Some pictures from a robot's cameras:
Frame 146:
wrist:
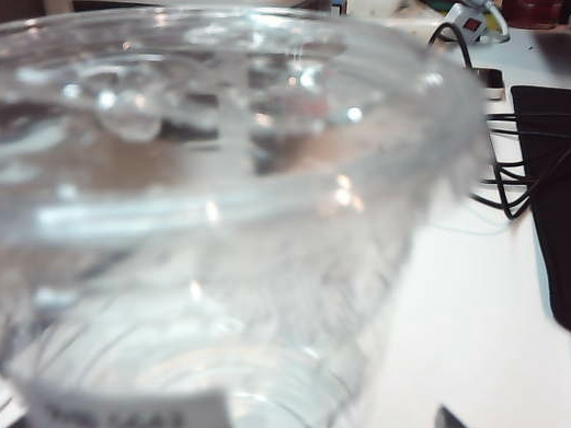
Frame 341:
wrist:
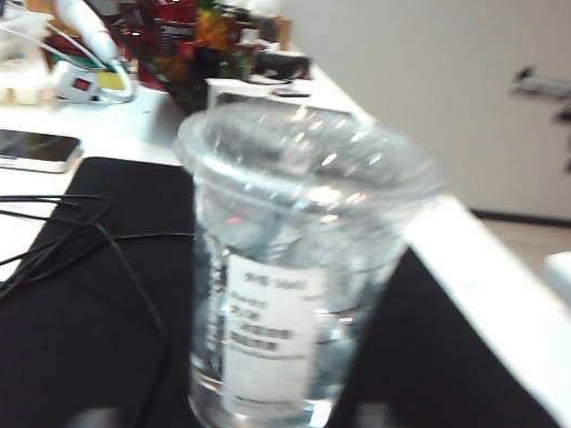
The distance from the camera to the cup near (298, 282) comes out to 0.16 meters.
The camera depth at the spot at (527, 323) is 0.33 meters.
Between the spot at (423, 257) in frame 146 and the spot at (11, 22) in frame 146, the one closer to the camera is the spot at (423, 257) in frame 146.
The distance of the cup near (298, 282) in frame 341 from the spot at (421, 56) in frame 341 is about 1.93 meters.
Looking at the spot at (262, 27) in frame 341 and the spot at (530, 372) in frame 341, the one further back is the spot at (262, 27) in frame 341.
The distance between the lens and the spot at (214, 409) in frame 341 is 0.20 meters.
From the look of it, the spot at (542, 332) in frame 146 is 0.20 meters from the camera.
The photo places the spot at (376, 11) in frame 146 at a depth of 0.64 meters.
